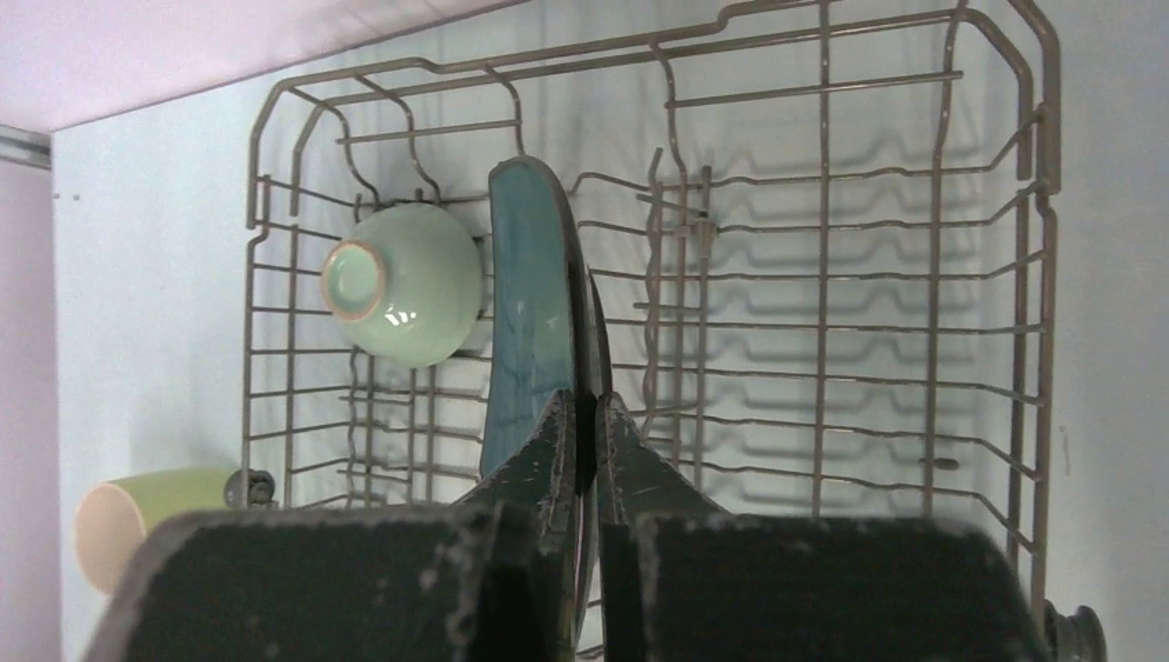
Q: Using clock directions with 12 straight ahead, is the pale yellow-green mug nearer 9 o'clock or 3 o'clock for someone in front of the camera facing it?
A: 3 o'clock.
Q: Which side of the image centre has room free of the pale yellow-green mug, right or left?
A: Right.
